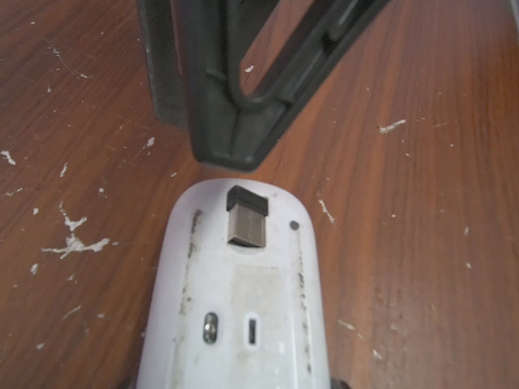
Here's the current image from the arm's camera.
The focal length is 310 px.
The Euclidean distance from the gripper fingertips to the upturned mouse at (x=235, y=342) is 0.6 inches.
